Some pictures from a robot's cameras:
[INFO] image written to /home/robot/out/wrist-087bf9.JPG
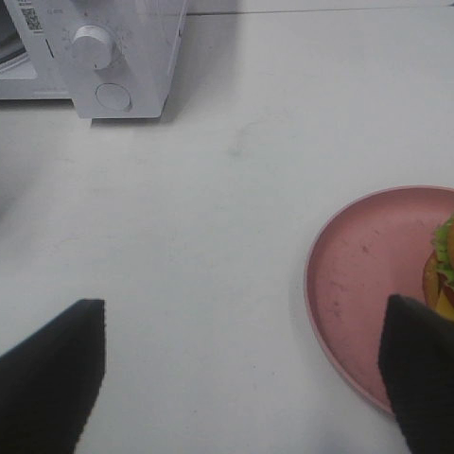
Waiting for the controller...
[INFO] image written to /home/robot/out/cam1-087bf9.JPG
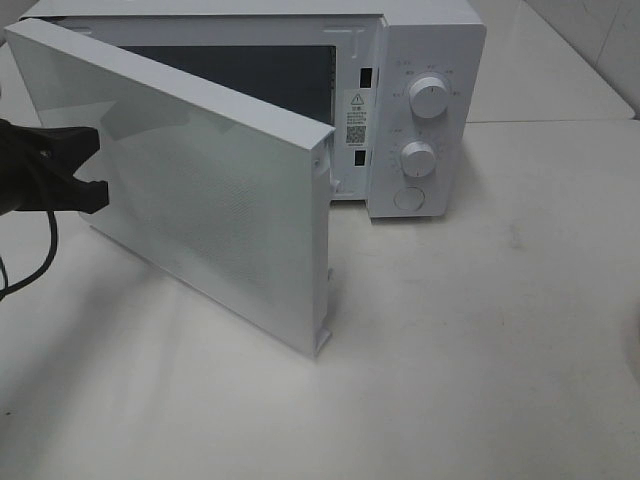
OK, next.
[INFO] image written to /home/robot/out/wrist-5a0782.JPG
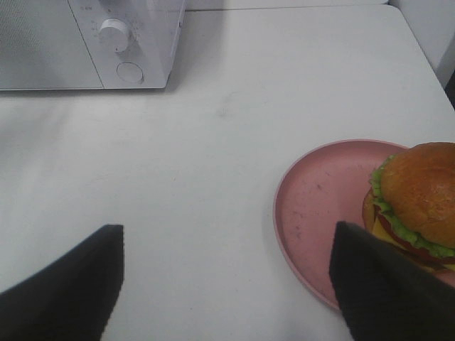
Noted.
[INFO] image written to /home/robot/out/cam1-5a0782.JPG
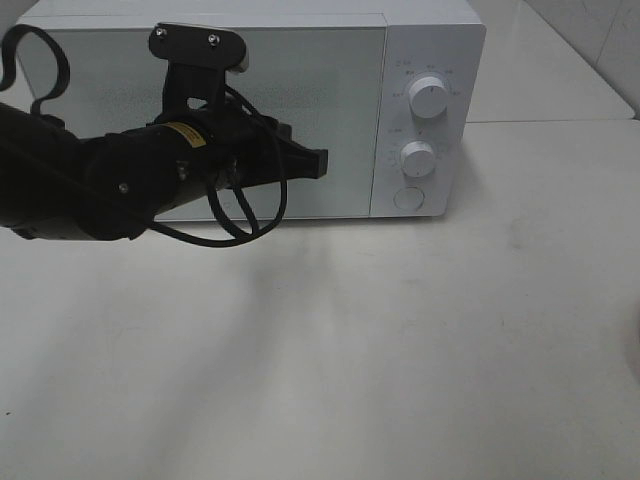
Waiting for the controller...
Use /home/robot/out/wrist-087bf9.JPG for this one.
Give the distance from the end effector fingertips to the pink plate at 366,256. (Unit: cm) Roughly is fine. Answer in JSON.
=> {"result_cm": 29}
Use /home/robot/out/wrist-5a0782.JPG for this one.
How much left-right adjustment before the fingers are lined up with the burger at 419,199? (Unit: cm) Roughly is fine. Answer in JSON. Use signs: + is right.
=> {"right_cm": 15}
